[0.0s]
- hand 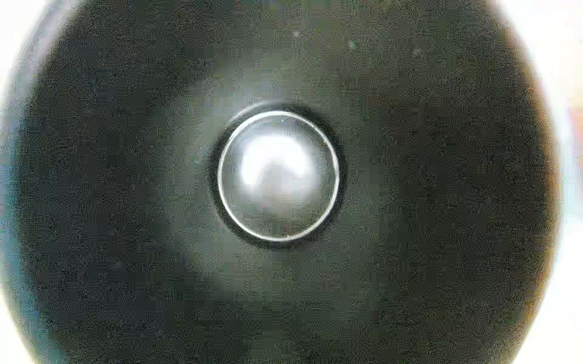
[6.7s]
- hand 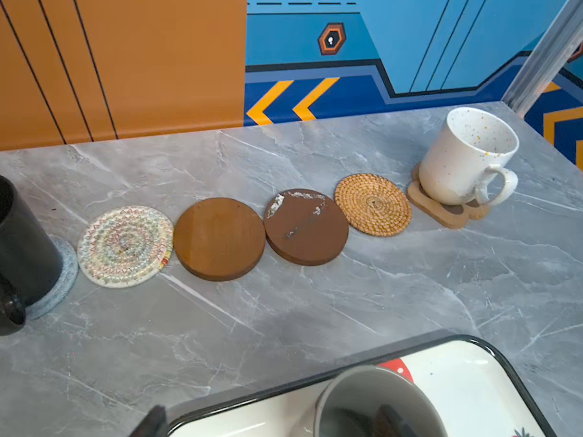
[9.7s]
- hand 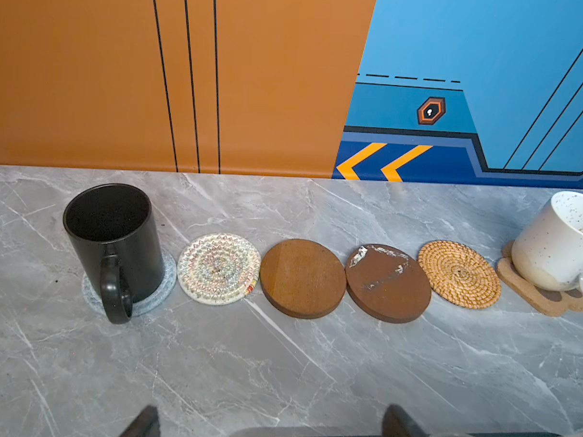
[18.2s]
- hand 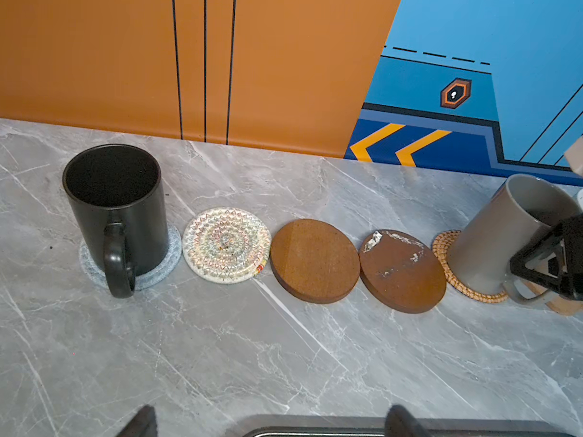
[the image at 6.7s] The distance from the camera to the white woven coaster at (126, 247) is 14 inches.
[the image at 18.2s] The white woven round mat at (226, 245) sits 15 inches from the camera.
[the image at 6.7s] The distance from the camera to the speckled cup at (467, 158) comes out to 16 inches.
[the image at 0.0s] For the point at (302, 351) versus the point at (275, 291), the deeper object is the point at (275, 291).
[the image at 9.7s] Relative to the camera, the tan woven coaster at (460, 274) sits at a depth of 18 inches.
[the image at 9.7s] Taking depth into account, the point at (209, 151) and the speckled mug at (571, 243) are 20 inches apart.
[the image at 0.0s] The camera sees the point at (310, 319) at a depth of 4 inches.
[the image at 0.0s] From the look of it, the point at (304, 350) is 2 inches from the camera.
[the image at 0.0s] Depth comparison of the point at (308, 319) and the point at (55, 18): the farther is the point at (308, 319).
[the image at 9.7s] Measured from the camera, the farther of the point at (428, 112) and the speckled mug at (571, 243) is the point at (428, 112).
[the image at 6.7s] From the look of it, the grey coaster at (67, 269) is 13 inches from the camera.
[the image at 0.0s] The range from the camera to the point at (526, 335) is 2 inches.
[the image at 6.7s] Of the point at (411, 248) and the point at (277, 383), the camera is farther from the point at (411, 248).
